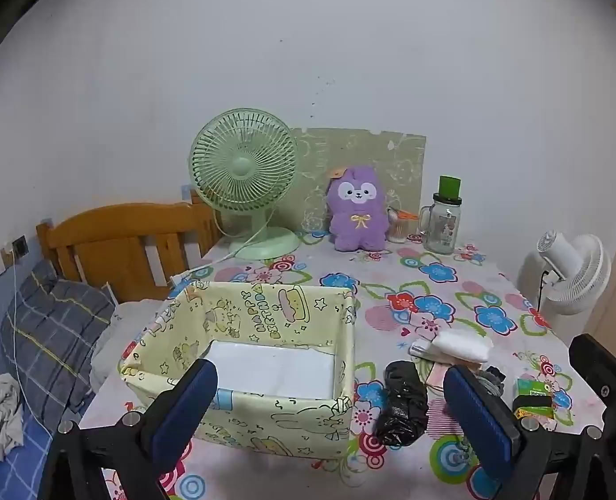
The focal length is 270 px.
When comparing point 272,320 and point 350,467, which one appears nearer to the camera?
point 350,467

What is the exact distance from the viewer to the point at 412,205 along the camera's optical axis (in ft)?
2.365

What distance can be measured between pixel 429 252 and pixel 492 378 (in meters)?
0.444

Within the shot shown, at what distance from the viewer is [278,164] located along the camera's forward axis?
50.6 cm

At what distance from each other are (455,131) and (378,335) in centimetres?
60.7

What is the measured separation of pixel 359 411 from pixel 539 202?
0.893 meters

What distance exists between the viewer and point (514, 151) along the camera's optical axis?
0.614 metres

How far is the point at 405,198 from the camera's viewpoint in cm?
71.6

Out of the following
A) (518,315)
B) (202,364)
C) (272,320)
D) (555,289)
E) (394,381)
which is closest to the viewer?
(202,364)

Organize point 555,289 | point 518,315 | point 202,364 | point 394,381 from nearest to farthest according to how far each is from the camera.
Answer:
1. point 202,364
2. point 394,381
3. point 518,315
4. point 555,289

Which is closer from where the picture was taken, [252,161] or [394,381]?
[394,381]

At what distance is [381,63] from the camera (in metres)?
0.574

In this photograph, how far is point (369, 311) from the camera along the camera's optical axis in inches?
16.23

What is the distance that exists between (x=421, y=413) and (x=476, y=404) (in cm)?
18.2

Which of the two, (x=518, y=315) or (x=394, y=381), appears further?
(x=518, y=315)

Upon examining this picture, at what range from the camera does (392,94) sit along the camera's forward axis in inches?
23.95

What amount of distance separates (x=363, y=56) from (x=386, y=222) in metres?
0.451

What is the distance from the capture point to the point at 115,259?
0.804 meters

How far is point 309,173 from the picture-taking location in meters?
0.711

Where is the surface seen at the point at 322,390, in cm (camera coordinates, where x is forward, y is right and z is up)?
(26.7, 1.4, -15.1)

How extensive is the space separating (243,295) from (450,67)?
763 millimetres

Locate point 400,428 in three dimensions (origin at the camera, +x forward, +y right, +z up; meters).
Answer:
(0.194, 0.081, -0.157)

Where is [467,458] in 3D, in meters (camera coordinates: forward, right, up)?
(0.171, 0.152, -0.198)
